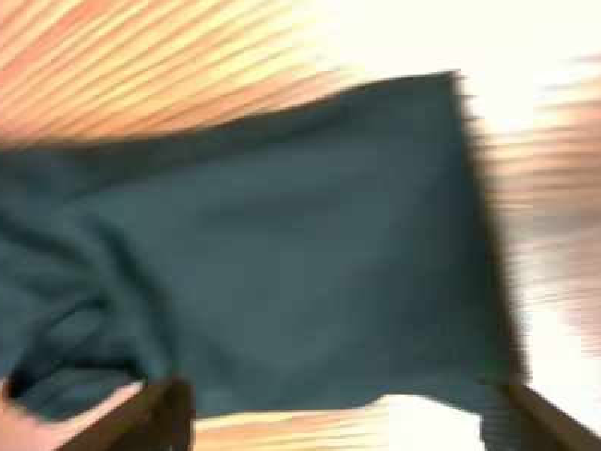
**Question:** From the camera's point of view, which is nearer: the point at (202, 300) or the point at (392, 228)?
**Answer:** The point at (392, 228).

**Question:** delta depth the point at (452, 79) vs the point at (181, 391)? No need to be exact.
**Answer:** Approx. 12 cm.

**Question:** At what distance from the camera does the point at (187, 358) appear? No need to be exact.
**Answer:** Approx. 30 cm.

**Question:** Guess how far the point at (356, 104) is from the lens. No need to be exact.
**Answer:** Approx. 23 cm.

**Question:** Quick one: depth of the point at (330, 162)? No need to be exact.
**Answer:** Approx. 23 cm.

